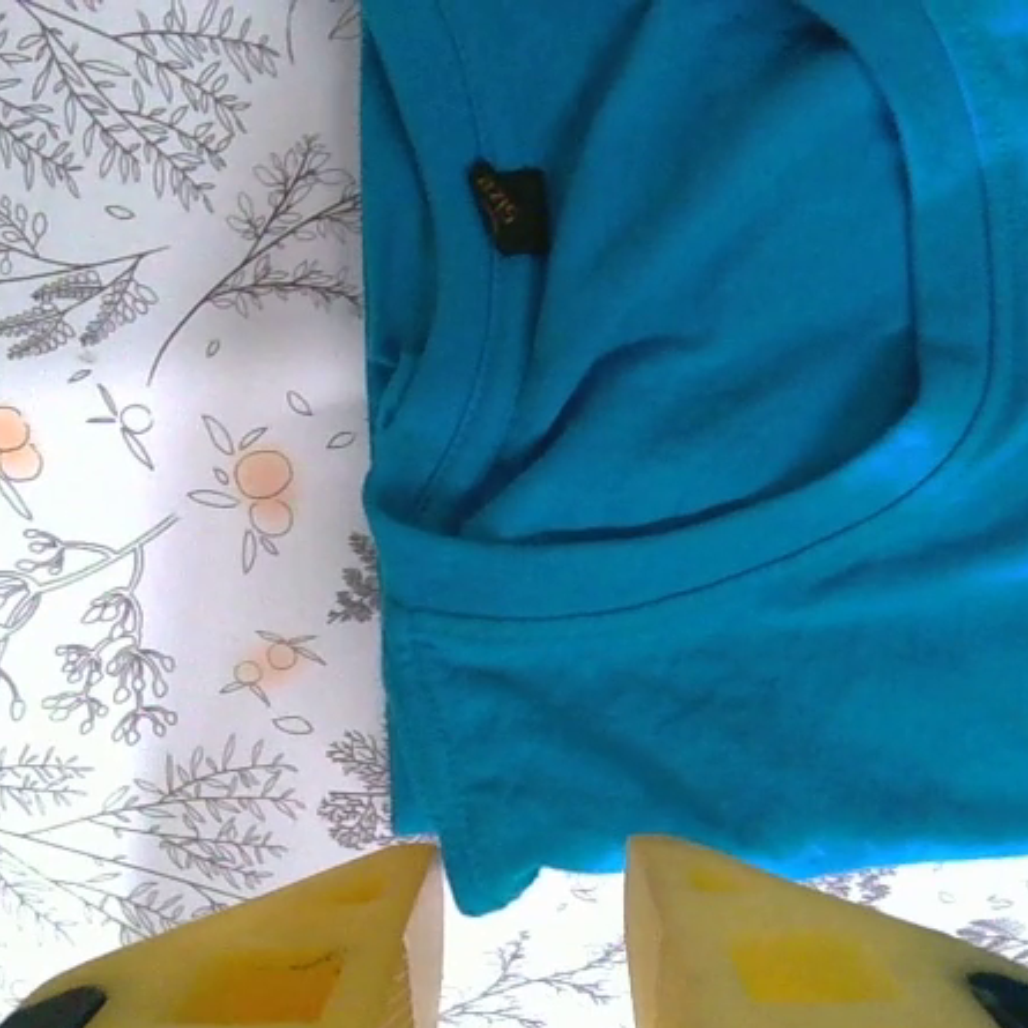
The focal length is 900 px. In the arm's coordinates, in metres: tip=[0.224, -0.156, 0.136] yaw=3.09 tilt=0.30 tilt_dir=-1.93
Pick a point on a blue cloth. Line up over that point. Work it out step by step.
Blue cloth: at (812, 502)
Going straight down, the gripper lands at: (487, 636)
Gap right in the picture ~ 0.069 m
Gap up in the picture ~ 0.028 m
Picture right, in the arm's axes = (cos(yaw), sin(yaw)) = (cos(3.09), sin(3.09)) = (-0.999, 0.052)
Picture up, in the arm's axes = (-sin(yaw), cos(yaw)) = (-0.052, -0.999)
Move = gap right * picture right + gap up * picture up = 0.069 * (-0.999, 0.052) + 0.028 * (-0.052, -0.999) = (-0.070, -0.024) m
Goal = tip + move = (0.224, -0.156) + (-0.070, -0.024) = (0.154, -0.180) m
Length of the move = sqrt((-0.070)**2 + (-0.024)**2) = 0.074 m
Lined up already (within 0.02 m)? 0.074 >= 0.02, so no
